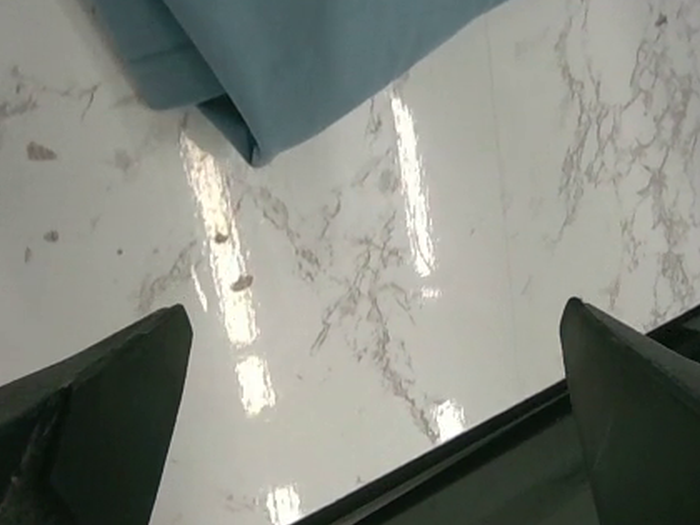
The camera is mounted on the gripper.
Query: Say which is more distant from the camera: point <672, 290> or point <467, 22>. Format: JSON
Result: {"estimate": "point <672, 290>"}
Query: farther from camera: point <287, 430> than point <619, 152>? Format: JSON
Result: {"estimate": false}
Query: Tell me the distance between point <227, 37> and point <672, 290>. Measure in centimeters. Format: JSON
Result: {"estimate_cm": 40.1}
Query: Please tell me the depth of point <227, 37> as seen from the camera. Measure in centimeters. Format: JSON
Result: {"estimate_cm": 26.1}
